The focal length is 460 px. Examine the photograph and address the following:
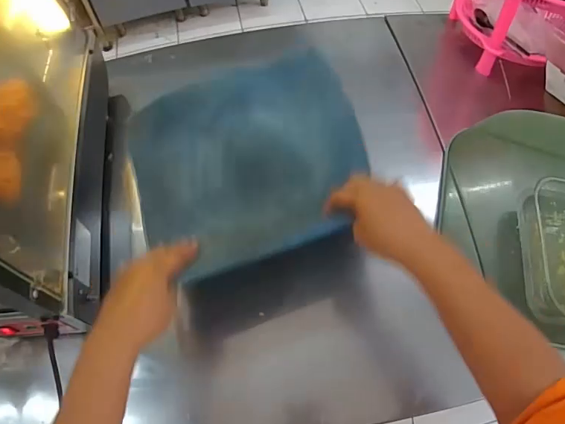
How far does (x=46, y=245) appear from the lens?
0.49 meters

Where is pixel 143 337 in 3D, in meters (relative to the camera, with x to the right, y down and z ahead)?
(-0.128, 0.116, 0.399)

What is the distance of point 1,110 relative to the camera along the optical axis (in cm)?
47.2

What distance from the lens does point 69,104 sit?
57.6 cm

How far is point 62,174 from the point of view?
53.8 cm

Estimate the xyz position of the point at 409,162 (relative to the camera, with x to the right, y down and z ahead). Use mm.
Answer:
(207, -81, 723)

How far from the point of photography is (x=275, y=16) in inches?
81.53

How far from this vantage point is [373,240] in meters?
0.46

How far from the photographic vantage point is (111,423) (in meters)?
0.34

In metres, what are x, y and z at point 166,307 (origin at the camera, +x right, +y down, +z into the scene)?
(-0.115, 0.095, 0.438)

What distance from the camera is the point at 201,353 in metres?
0.69

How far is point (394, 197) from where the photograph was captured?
46.4 cm
